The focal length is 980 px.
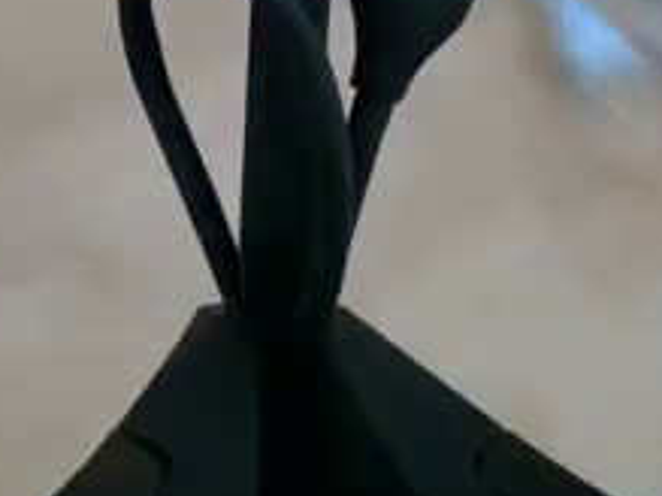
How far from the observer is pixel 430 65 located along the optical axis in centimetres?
36.5

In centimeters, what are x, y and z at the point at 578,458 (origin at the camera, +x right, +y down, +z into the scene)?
(8.1, 7.0, 35.3)

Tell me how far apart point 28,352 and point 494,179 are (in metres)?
0.18

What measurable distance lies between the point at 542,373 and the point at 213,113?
146 mm

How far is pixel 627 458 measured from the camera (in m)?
0.36

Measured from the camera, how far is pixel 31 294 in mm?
263

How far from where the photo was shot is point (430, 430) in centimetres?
7.8

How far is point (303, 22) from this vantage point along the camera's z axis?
0.314 ft

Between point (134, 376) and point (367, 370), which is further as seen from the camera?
point (134, 376)

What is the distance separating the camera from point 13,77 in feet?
0.90

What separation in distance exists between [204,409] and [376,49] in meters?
0.05

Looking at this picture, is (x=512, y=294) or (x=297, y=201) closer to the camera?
(x=297, y=201)

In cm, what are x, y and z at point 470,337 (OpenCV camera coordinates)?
(4.5, 2.9, 34.2)

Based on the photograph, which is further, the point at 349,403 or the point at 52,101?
the point at 52,101

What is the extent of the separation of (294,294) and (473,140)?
274mm

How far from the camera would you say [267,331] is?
0.330ft

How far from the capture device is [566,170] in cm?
38.8
